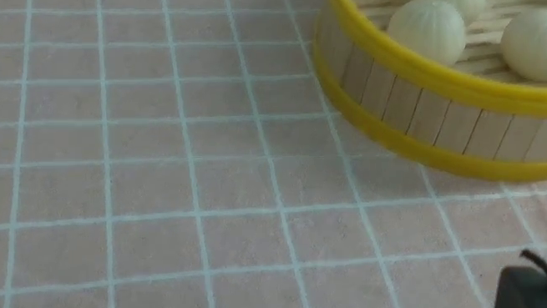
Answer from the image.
Q: Which would the camera see as farther away: pixel column 316, row 96 or pixel column 289, row 194?
A: pixel column 316, row 96
Q: How far into the scene is pixel column 166, row 296, counting from the camera?
A: around 387 mm
Q: What's the distance from my viewpoint to pixel column 519, row 242?
A: around 461 mm
Q: Pixel column 349, row 39 — depth?
A: around 467 mm
Q: Judging from the image, how far is pixel column 139, row 146 from pixel column 349, row 39?
A: around 147 mm
Q: How far is pixel column 10, row 290 from where the picture was taken?
A: around 372 mm
Q: Estimate how far from the lens pixel column 139, row 146 is.
A: around 467 mm
